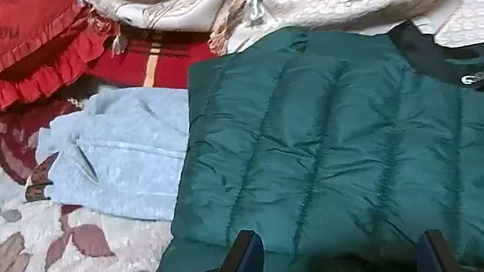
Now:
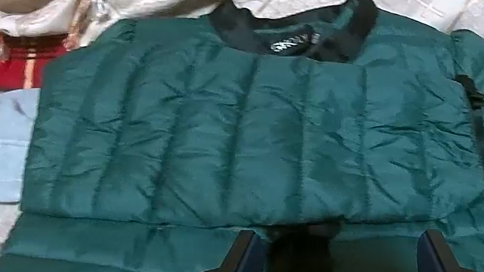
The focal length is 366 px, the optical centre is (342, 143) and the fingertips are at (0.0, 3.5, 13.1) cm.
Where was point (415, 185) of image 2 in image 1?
out of view
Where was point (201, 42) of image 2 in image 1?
[402, 66]
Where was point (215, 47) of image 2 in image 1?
[416, 74]
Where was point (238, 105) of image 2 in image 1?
[454, 140]
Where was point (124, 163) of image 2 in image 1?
[329, 193]
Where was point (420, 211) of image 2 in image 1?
out of view
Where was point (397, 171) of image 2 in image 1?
out of view
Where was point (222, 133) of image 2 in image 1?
[444, 169]
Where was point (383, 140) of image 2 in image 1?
out of view
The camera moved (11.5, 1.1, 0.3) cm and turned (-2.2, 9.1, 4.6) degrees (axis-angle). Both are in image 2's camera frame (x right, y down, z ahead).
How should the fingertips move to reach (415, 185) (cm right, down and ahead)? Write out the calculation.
Match in image 1: out of view, so can't triangulate
Estimated depth: about 26.2 cm
Right of the camera: about 5.4 cm
Down from the camera: about 3.1 cm
From the fingertips = (right, down, depth) - fingertips = (5.4, 3.1, 26.2) - (0.0, 3.5, 13.1) = (5.4, -0.4, 13.1) cm
Between the fingers? no
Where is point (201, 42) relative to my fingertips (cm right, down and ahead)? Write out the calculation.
Match in image 1: (402, 66)
Lens distortion: too large to triangulate
Estimated depth: about 30.1 cm
Right of the camera: about -12.6 cm
Down from the camera: about -9.1 cm
From the fingertips = (right, down, depth) - fingertips = (-12.6, -9.1, 30.1) - (0.0, 3.5, 13.1) = (-12.6, -12.6, 17.0) cm
Between the fingers? no
